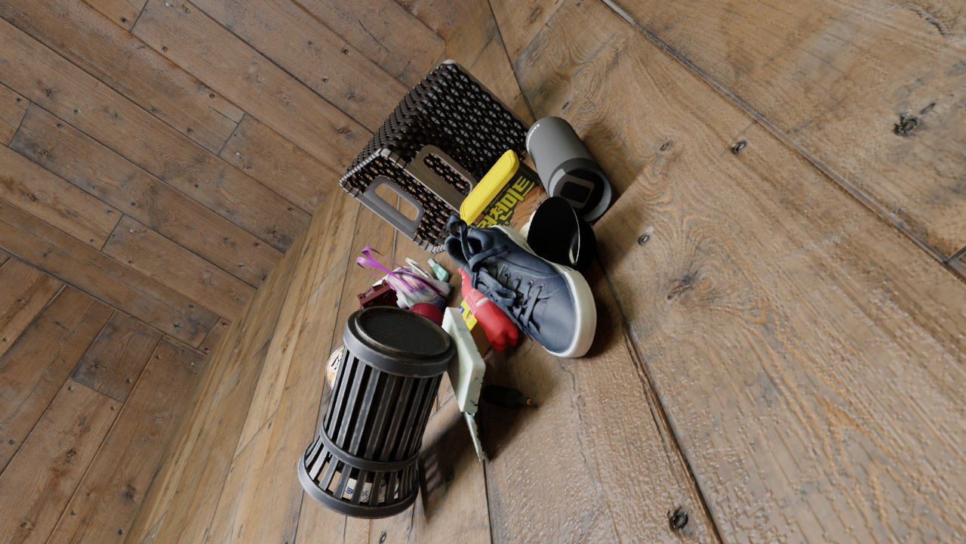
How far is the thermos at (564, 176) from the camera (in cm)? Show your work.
Opposite edges: (533, 123), (600, 217)
Real size across the line of sight ≈ 17.2 cm
Apparent size = sqrt((600 - 533)^2 + (217 - 123)^2) = 115 px
Focal length ≈ 690 px
Depth = focal length * real size / apparent size = 690 * 17.2 / 115 = 103.2 cm
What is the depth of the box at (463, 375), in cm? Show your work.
Opposite edges: (458, 308), (479, 459)
Real size across the line of sight ≈ 19.9 cm
Apparent size = sqrt((479 - 458)^2 + (459 - 308)^2) = 152 px
Depth = focal length * real size / apparent size = 690 * 19.9 / 152 = 90.3 cm
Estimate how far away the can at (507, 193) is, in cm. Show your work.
Opposite edges: (523, 161), (469, 225)
Real size across the line of sight ≈ 13.3 cm
Apparent size = sqrt((523 - 469)^2 + (225 - 161)^2) = 84 px
Depth = focal length * real size / apparent size = 690 * 13.3 / 84 = 109.2 cm
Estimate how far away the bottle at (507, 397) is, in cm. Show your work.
Opposite edges: (481, 394), (534, 404)
Real size across the line of sight ≈ 6.8 cm
Apparent size = sqrt((534 - 481)^2 + (404 - 394)^2) = 54 px
Depth = focal length * real size / apparent size = 690 * 6.8 / 54 = 86.9 cm
